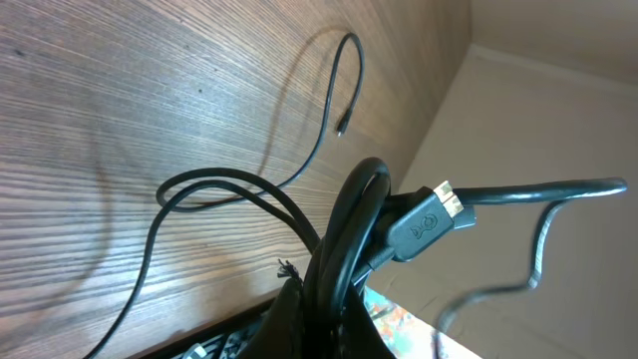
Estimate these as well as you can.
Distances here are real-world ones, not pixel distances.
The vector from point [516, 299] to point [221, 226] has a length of 0.827 metres.
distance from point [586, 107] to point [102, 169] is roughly 1.027 metres
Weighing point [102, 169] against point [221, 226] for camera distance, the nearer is point [102, 169].
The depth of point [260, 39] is 0.302 metres.
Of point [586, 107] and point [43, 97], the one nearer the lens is point [43, 97].
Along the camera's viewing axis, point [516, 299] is 0.844 metres out.
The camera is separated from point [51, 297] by 0.250 metres.
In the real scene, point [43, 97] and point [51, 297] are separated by 0.160 metres, point to point.
